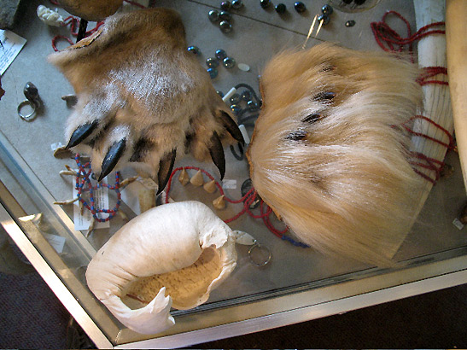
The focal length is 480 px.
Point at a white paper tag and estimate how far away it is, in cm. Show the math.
Position in the image: (87, 213)
Edges: (78, 230), (106, 180)
Apparent size = √((106 - 78)² + (230 - 180)²) = 57 px
Real size ≈ 6.0 cm
Distance from the camera = focal length · real size / apparent size = 480 · 6.0 / 57 = 50.5 cm
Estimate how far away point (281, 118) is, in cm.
41.8
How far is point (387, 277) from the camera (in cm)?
50.5
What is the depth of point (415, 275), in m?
0.506
